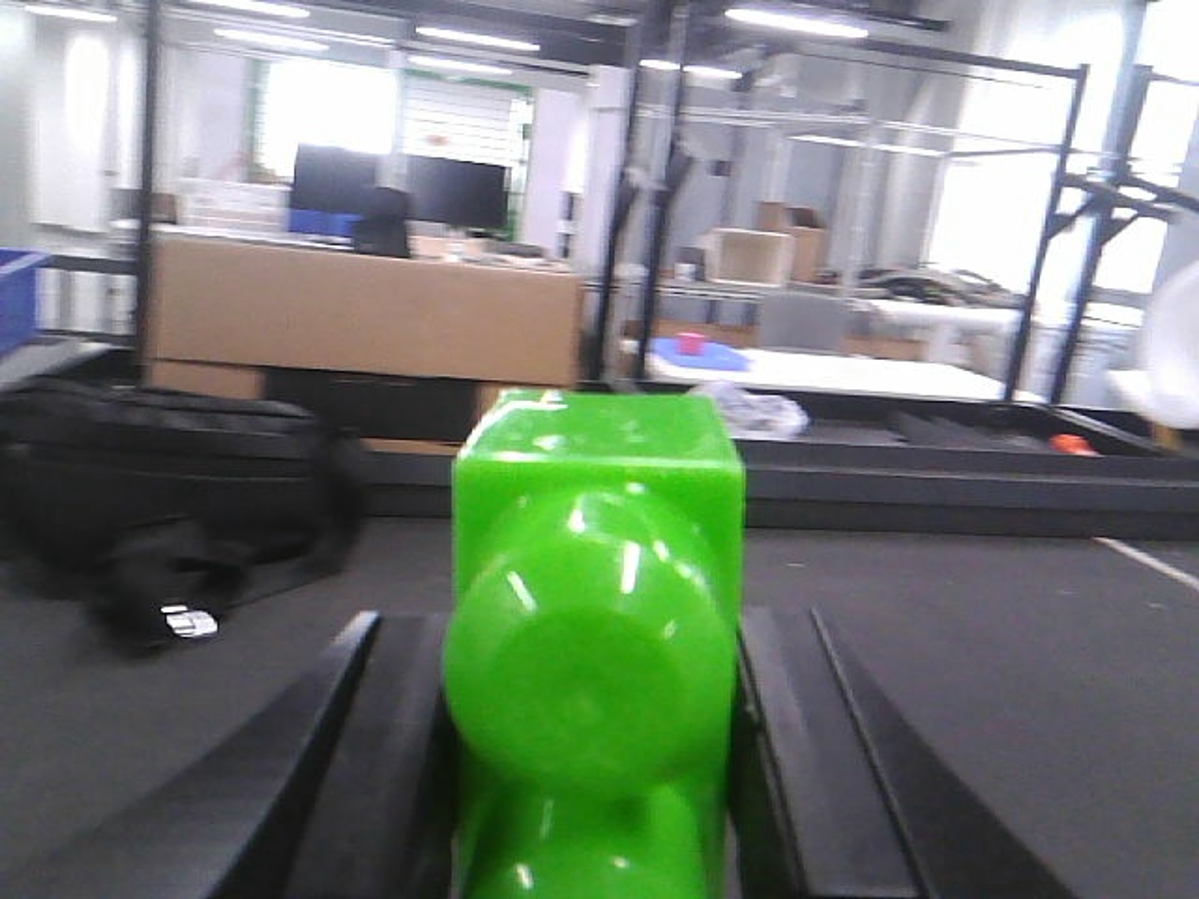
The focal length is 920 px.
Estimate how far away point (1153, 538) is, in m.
1.207
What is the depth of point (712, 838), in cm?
10.0
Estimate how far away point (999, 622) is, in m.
0.921
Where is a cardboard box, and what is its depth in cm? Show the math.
Pixel: (235, 304)
Edge pixels: (152, 296), (580, 328)
Apparent size = sqrt((580 - 152)^2 + (328 - 296)^2) = 429 px
Real size ≈ 45.2 cm
Distance from the camera = focal length * real size / apparent size = 920 * 45.2 / 429 = 96.9 cm
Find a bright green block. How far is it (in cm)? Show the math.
Pixel: (596, 504)
Edge pixels: (446, 641), (733, 654)
Apparent size = sqrt((733 - 446)^2 + (654 - 641)^2) = 287 px
Real size ≈ 2.9 cm
Distance from the camera = focal length * real size / apparent size = 920 * 2.9 / 287 = 9.3 cm
